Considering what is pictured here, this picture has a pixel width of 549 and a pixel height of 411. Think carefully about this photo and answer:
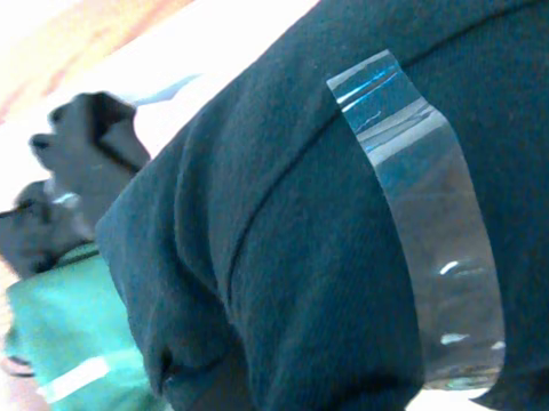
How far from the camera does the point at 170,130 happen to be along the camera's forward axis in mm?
240

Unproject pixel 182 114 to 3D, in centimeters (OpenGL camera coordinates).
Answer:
(-6.0, 6.0, -24.8)

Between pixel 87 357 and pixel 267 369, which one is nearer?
pixel 267 369

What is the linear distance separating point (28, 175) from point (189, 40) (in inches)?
7.34

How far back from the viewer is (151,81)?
0.276 metres

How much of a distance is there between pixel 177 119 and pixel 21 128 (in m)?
0.130

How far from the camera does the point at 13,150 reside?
0.295 m

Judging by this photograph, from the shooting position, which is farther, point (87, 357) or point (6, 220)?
point (6, 220)

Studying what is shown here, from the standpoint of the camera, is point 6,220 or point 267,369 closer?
point 267,369

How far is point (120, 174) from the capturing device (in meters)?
0.246

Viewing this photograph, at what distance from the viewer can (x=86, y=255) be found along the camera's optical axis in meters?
0.266

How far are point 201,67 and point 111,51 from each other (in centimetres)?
22.6

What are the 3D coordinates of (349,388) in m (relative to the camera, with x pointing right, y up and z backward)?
(0.013, -0.031, -0.061)

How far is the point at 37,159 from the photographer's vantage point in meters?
0.289

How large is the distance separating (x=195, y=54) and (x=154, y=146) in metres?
0.076

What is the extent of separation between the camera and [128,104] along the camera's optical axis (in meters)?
0.263

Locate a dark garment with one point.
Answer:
(279,228)

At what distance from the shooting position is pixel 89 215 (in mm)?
267
